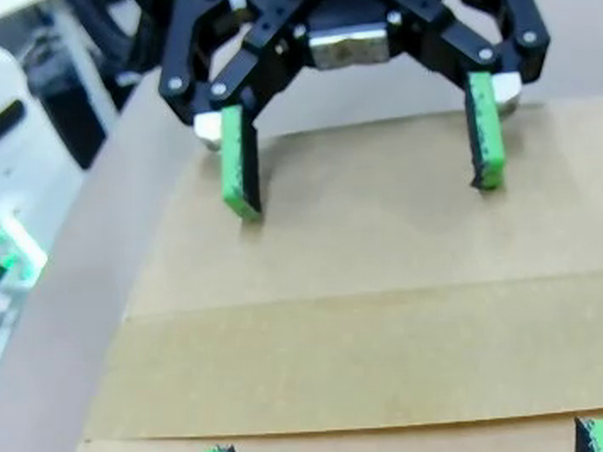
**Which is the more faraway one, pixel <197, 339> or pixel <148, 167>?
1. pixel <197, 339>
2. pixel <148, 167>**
2

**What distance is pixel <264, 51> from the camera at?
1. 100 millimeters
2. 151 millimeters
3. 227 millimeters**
3

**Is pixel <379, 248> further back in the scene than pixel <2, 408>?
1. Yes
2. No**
2

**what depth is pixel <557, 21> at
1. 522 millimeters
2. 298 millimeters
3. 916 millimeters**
1

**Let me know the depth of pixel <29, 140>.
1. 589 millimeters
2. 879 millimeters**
1

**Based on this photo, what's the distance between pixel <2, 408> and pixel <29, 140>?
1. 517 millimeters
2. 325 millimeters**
2

